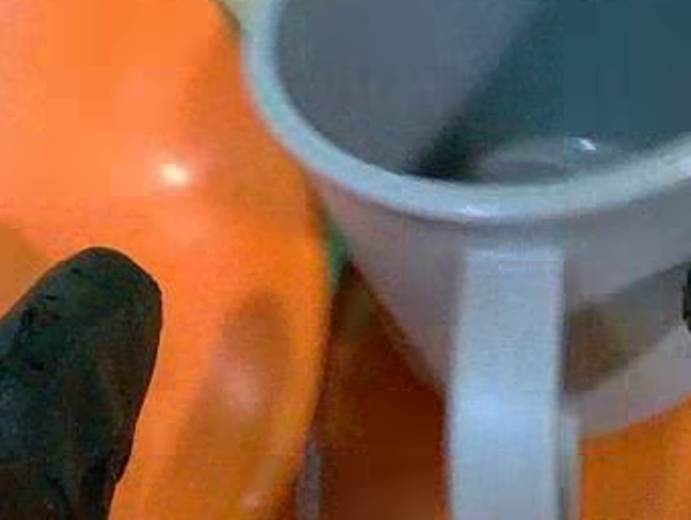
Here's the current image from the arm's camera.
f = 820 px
closer to camera: the spot at pixel (217,490) or the grey cup at (574,130)? Tell me briefly. It may not be in the frame, in which case answer "null". Answer: Should be the spot at pixel (217,490).
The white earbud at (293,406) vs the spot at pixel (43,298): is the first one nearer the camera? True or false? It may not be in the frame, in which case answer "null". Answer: null
